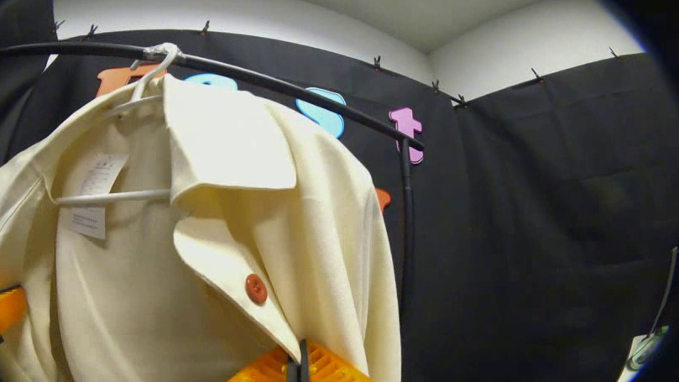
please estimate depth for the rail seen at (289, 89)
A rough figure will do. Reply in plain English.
The scene depth at the rail seen at (289, 89) is 13 inches.

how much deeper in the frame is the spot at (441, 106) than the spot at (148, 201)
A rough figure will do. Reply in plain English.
The depth of the spot at (441, 106) minus the depth of the spot at (148, 201) comes out to 47 inches.

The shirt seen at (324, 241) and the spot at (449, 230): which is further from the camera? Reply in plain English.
From the camera's viewpoint, the farther of the shirt seen at (324, 241) and the spot at (449, 230) is the spot at (449, 230).

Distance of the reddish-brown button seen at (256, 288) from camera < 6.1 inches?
yep

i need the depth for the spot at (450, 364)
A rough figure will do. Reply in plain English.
In camera coordinates, the spot at (450, 364) has a depth of 39 inches.

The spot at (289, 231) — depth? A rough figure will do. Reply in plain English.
From the viewpoint of this photo, the spot at (289, 231) is 6 inches away.

